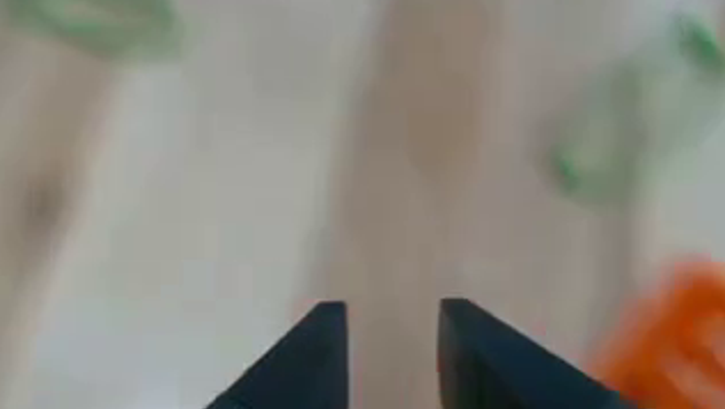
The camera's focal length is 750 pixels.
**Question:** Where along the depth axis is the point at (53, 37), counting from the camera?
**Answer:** 28.2 cm from the camera.

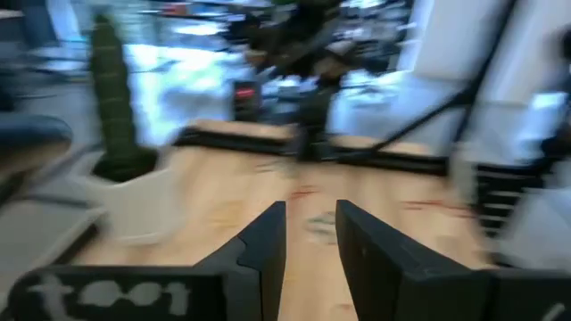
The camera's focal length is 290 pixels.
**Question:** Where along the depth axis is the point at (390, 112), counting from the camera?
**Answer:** 330.4 cm from the camera.

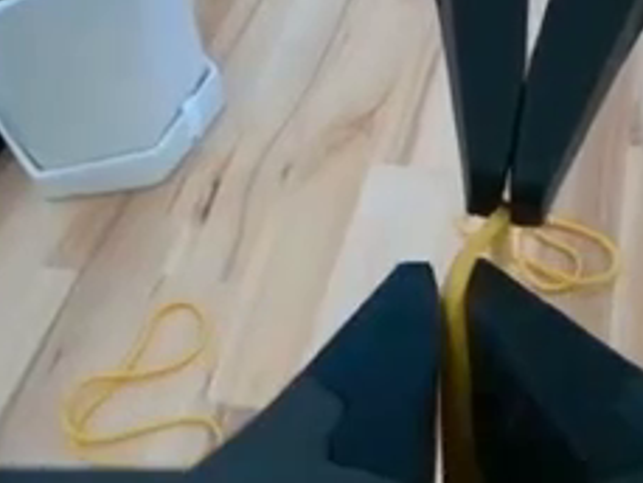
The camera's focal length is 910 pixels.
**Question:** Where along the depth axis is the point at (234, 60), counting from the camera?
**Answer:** 56.2 cm from the camera.

